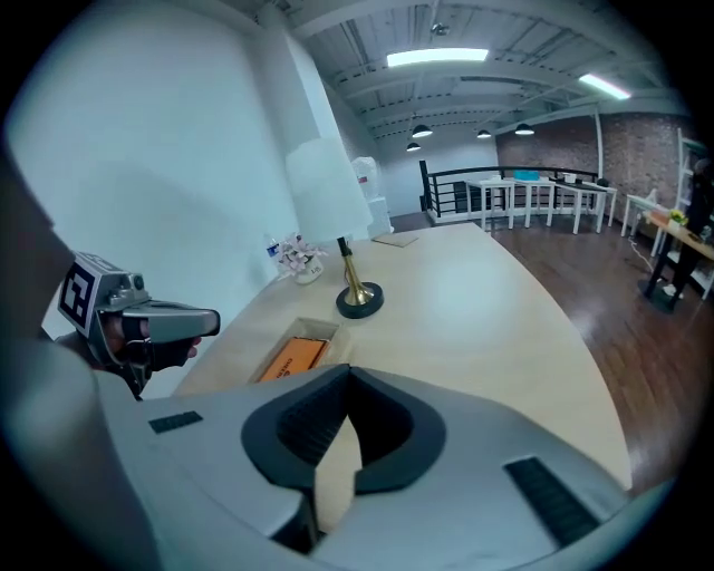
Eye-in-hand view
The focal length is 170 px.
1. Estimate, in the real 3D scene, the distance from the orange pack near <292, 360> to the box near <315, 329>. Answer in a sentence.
The orange pack near <292, 360> and the box near <315, 329> are 9.6cm apart.
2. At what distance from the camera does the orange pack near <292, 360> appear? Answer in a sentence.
Looking through the camera, the orange pack near <292, 360> is about 24.4cm away.
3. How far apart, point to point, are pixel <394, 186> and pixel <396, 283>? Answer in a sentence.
A string stretched from pixel <394, 186> to pixel <396, 283> would measure 560.0cm.
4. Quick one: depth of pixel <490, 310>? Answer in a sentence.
Seen from the camera, pixel <490, 310> lies at a depth of 29.7cm.
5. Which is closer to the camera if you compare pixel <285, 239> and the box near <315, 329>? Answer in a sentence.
Between pixel <285, 239> and the box near <315, 329>, the lens is nearest to the box near <315, 329>.
